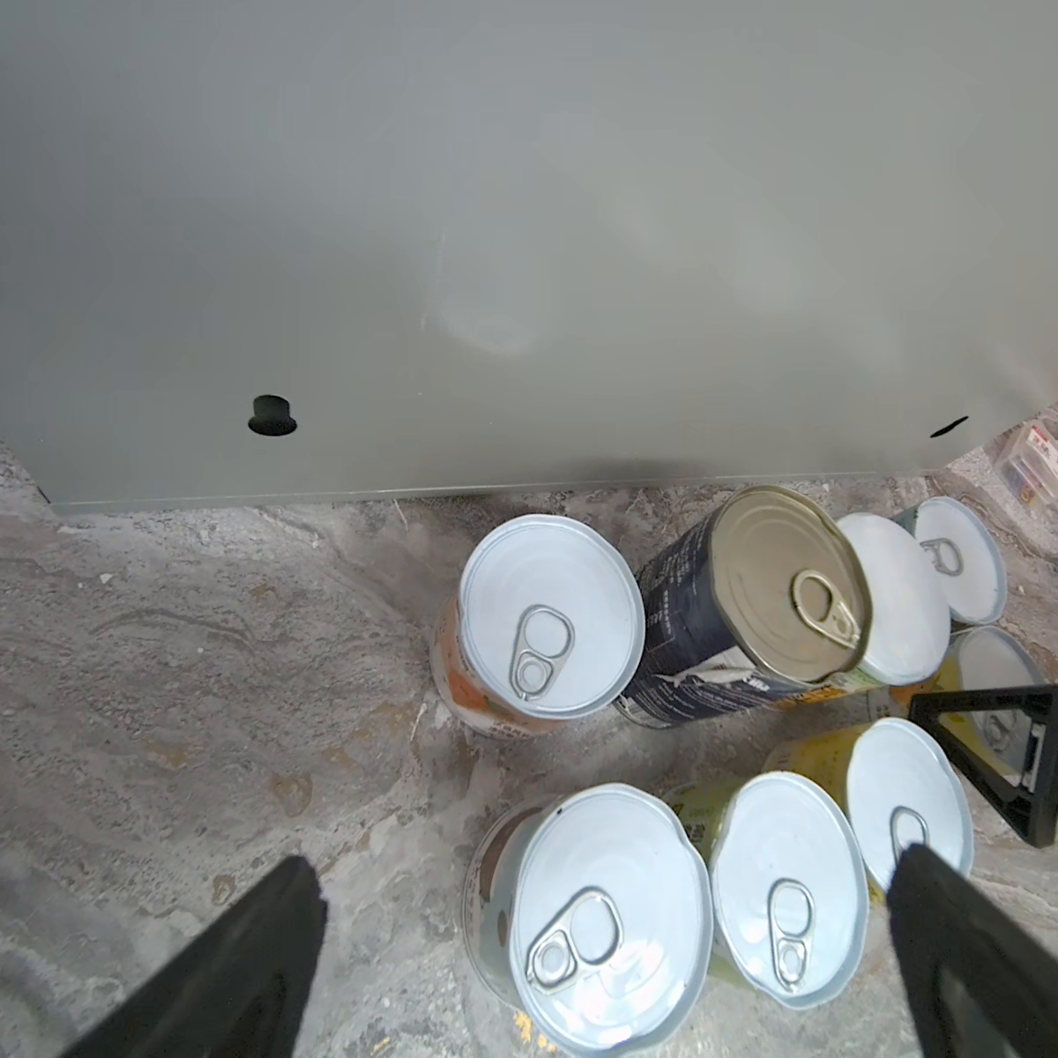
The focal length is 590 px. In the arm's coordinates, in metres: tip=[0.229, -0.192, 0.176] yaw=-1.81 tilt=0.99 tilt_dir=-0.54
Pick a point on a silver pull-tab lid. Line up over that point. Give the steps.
Silver pull-tab lid: at (835, 622)
Spot straight below the gripper: (422, 872)
Error right in the picture ~ 0.123 m
Error up in the picture ~ 0.076 m
Picture right, in the arm's axes = (cos(yaw), sin(yaw)) = (cos(-1.81), sin(-1.81)) = (-0.237, -0.972)
Picture up, in the arm's axes = (-sin(yaw), cos(yaw)) = (0.972, -0.237)
Move = error right * picture right + error up * picture up = 0.123 * (-0.237, -0.972) + 0.076 * (0.972, -0.237) = (0.045, -0.138) m
New position = tip + move = (0.229, -0.192) + (0.045, -0.138) = (0.274, -0.330) m
Distance to move = sqrt(0.045**2 + (-0.138)**2) = 0.145 m
Lined up before moving (within 0.02 m)? 0.145 >= 0.02, so no
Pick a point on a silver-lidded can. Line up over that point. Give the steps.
Silver-lidded can: at (541, 626)
Spot straight below the gripper: (422, 872)
Error right in the picture ~ 0.023 m
Error up in the picture ~ 0.077 m
Picture right, in the arm's axes = (cos(yaw), sin(yaw)) = (cos(-1.81), sin(-1.81)) = (-0.237, -0.972)
Picture up, in the arm's axes = (-sin(yaw), cos(yaw)) = (0.972, -0.237)
Move = error right * picture right + error up * picture up = 0.023 * (-0.237, -0.972) + 0.077 * (0.972, -0.237) = (0.069, -0.041) m
New position = tip + move = (0.229, -0.192) + (0.069, -0.041) = (0.298, -0.233) m
Distance to move = sqrt(0.069**2 + (-0.041)**2) = 0.080 m
Lined up before moving (within 0.02 m)? 0.080 >= 0.02, so no
